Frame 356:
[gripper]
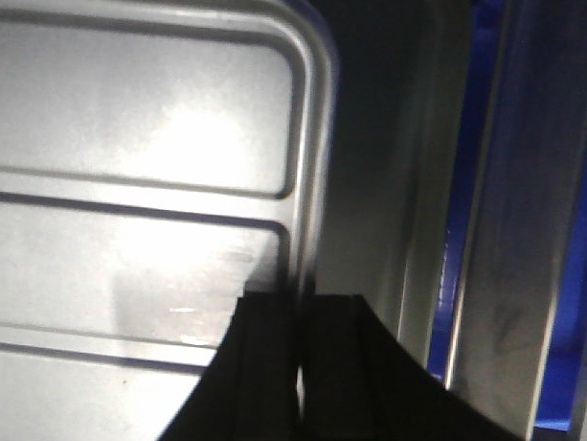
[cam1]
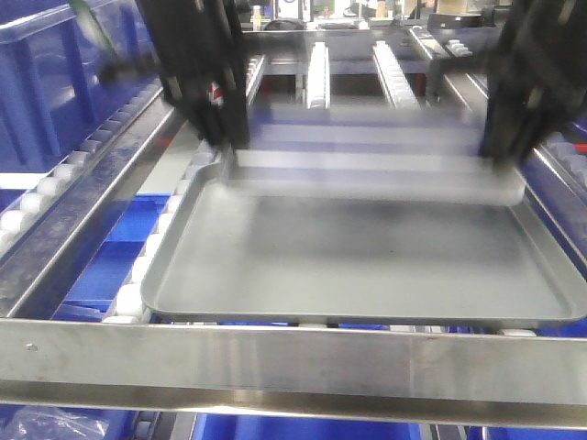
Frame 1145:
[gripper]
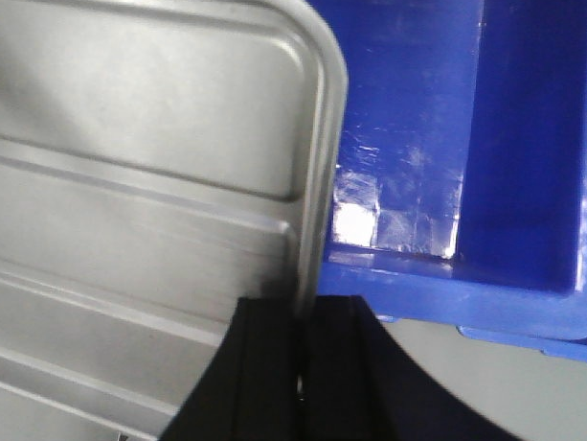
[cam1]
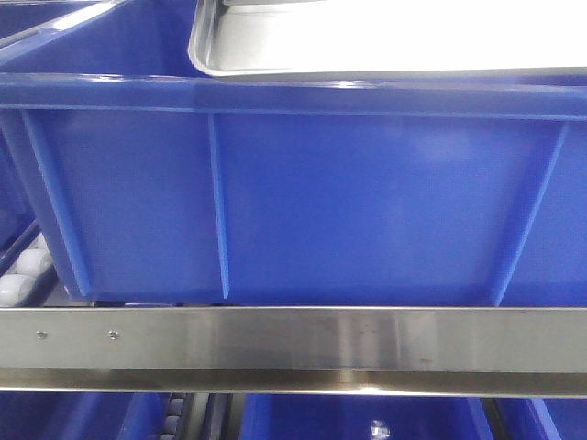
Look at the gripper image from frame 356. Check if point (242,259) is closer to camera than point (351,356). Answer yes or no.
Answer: no
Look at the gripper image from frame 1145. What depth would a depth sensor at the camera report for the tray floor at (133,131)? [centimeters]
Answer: approx. 12.1 cm
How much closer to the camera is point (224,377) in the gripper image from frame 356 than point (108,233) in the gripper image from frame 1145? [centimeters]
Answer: 4.7 cm
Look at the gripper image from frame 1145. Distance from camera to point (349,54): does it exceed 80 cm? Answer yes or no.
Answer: no
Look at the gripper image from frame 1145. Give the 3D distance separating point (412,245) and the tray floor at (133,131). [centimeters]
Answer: approx. 28.0 cm
